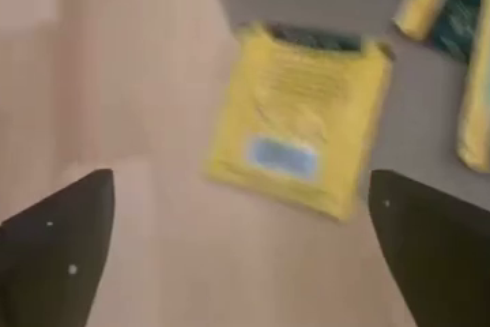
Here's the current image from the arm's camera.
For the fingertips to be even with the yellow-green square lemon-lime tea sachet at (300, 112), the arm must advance eighty millimetres.
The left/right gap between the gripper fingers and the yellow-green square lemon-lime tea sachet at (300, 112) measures thirty millimetres to the right.
